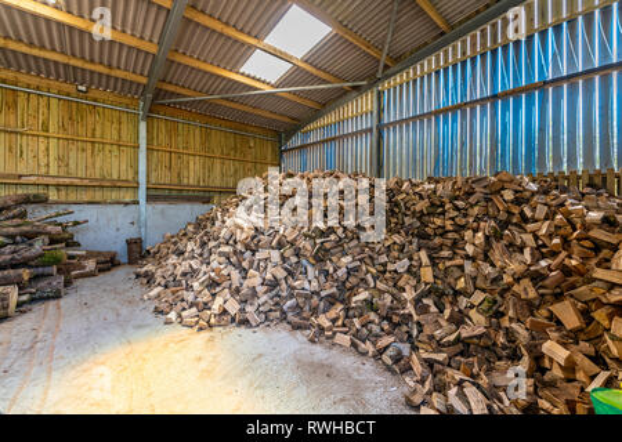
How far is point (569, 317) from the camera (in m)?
2.42
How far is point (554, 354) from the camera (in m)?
2.24
